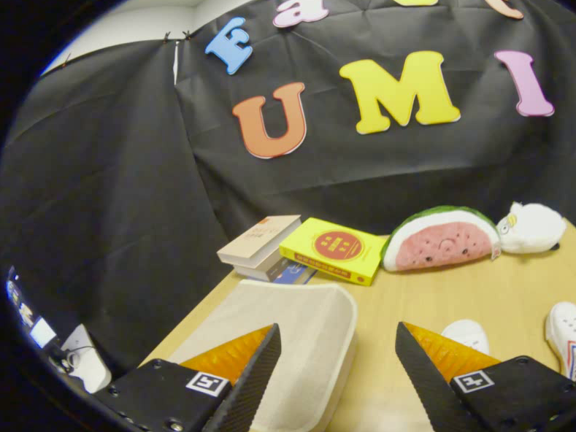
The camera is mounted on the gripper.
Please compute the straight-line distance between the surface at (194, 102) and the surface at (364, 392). 132.3 cm.
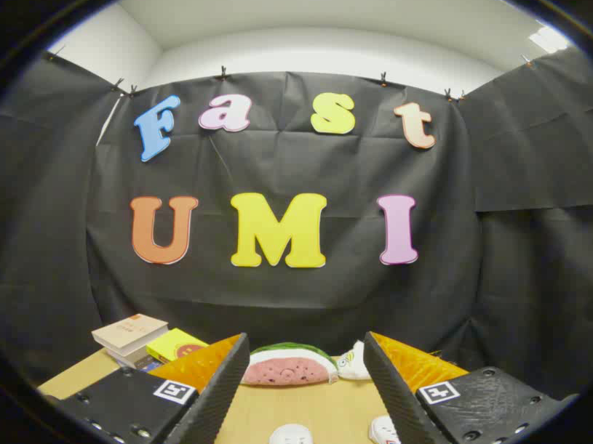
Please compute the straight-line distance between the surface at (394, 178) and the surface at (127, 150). 129.7 cm.
